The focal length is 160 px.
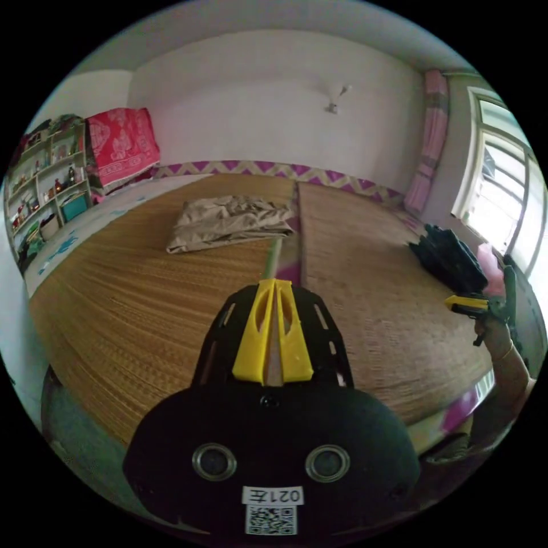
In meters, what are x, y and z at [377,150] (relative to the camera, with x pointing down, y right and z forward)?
(-1.623, 1.257, 1.392)

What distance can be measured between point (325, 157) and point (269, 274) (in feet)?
6.34

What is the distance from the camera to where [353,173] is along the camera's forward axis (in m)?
1.66

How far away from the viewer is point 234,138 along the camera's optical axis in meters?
1.43

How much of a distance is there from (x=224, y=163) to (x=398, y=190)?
2.38m

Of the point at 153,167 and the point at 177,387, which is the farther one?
the point at 153,167

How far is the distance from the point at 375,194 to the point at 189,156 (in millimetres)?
2518

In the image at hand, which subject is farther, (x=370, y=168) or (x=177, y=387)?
(x=370, y=168)

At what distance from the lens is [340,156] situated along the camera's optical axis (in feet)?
5.05

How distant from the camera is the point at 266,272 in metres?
0.46

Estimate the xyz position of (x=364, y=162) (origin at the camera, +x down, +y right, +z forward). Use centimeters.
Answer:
(-146.8, 109.3, 154.0)

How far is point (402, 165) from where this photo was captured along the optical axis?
4.688 ft

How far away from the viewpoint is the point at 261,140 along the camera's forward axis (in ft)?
4.78

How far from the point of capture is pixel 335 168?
164.8 centimetres

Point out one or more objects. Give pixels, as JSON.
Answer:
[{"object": "shelves", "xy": [45, 188]}, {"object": "woven mat", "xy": [142, 297]}]

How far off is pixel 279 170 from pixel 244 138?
1.941 feet

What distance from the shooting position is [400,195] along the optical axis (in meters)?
1.70
